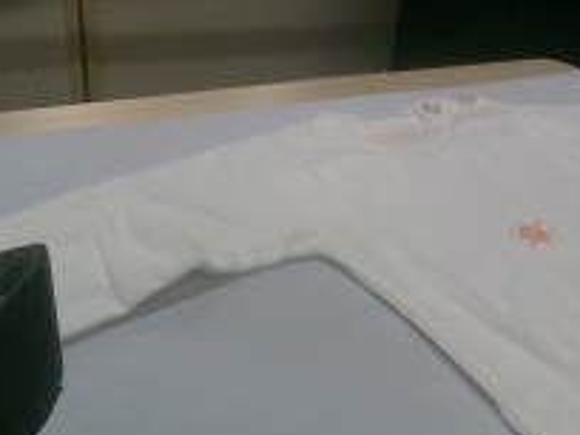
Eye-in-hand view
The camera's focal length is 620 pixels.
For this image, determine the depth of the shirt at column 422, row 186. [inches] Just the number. 15.0
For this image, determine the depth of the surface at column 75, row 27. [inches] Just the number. 56.2
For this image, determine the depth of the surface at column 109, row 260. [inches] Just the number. 11.4
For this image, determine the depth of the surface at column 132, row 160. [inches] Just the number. 15.0
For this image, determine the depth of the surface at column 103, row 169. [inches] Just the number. 14.5
